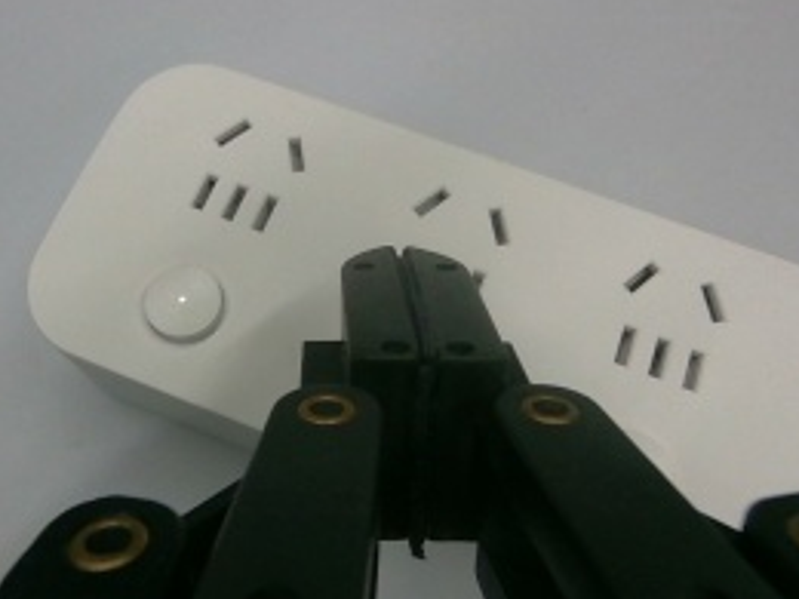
1. How much is the width of the round button at (182, 293) (cm)?
Something like 1.4 cm.
2. Estimate depth: the round button at (182, 293). I need it in cm.
12.4 cm or so.
